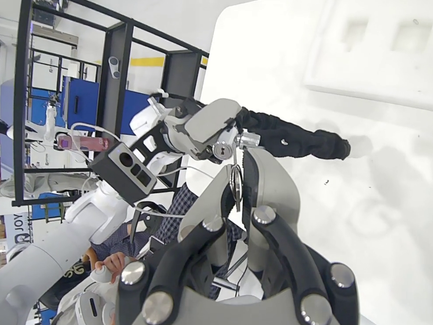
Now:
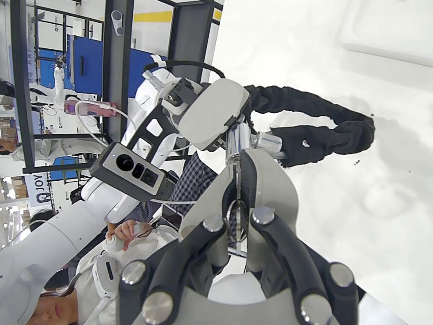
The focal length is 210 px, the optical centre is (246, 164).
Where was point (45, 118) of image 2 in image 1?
[32, 155]
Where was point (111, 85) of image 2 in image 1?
[104, 123]
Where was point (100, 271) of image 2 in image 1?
[84, 308]
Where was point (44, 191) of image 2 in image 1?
[23, 232]
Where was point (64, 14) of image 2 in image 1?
[60, 57]
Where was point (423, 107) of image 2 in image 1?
[374, 132]
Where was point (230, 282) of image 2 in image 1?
hidden
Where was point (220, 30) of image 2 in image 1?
[207, 73]
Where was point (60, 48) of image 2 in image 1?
[54, 88]
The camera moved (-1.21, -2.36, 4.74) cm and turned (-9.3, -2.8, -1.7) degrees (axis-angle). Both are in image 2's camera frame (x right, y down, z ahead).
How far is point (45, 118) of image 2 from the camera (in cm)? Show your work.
Match in image 1: (32, 155)
Lens distortion: too large to triangulate
Depth by eye ≈ 346.5 cm
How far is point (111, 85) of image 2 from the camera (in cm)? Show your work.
Match in image 1: (104, 123)
Lens distortion: small
Without the rotation = (104, 123) rotated by (9.3, 2.8, 1.7) degrees = (114, 84)
Parallax in x = 114 - 111 = 3 px, too small to triangulate
Depth by eye ≈ 104.1 cm
